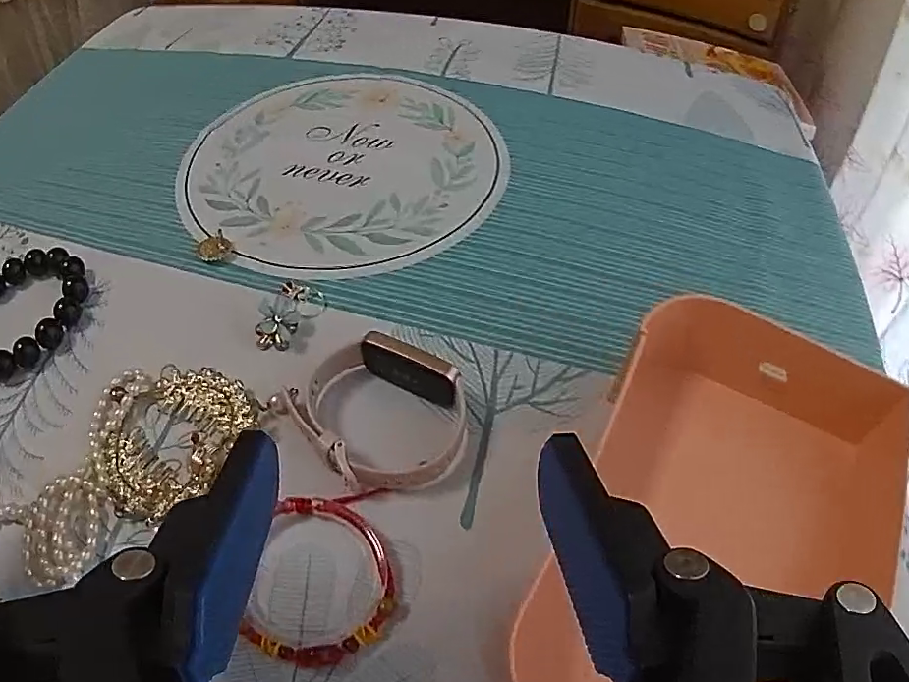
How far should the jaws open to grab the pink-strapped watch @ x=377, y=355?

6.9 cm, roughly.

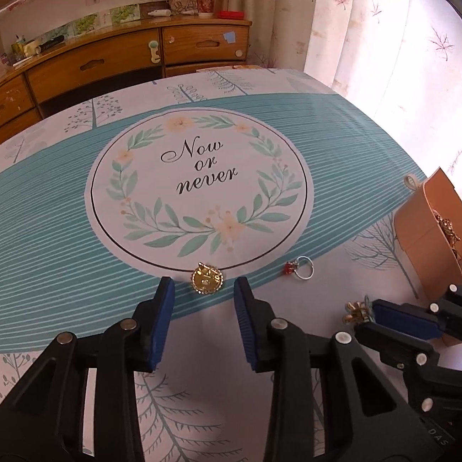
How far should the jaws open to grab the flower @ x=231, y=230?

1.7 cm, roughly.

